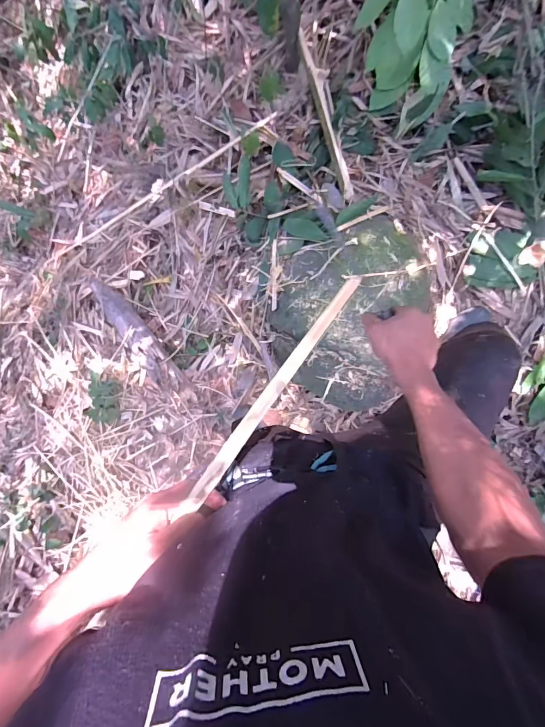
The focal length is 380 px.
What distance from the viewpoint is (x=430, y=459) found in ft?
1.428

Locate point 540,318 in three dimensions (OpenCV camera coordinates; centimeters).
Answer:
(77.9, -13.2, 111.6)

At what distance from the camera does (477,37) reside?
1174 mm

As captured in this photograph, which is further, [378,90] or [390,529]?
[378,90]

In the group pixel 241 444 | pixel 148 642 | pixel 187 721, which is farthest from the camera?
pixel 241 444

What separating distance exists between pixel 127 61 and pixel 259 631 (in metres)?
1.917

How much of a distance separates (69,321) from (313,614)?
1.593m

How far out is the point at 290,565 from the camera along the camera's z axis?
0.861 feet

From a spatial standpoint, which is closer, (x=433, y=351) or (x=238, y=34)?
(x=433, y=351)

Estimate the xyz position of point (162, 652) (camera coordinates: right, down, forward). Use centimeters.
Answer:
(-5.6, 14.6, 19.4)

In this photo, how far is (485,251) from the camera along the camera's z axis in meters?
1.141

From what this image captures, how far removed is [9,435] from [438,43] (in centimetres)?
203.6

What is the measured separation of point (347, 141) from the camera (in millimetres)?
1223

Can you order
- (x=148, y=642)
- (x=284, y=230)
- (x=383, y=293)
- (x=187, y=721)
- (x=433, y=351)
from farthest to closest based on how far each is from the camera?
(x=284, y=230) → (x=383, y=293) → (x=433, y=351) → (x=148, y=642) → (x=187, y=721)

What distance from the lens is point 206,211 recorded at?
4.348ft

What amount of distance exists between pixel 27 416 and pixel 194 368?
688 mm

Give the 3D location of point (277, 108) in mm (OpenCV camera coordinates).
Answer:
(15, -849, 1281)

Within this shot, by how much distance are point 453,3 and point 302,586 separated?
63.64 inches

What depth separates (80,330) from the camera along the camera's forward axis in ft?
4.933

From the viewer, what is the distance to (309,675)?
17.6 centimetres

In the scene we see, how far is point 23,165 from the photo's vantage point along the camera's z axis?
216.1 centimetres

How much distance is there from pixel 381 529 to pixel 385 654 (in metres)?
0.160

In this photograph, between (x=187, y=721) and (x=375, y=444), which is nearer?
(x=187, y=721)
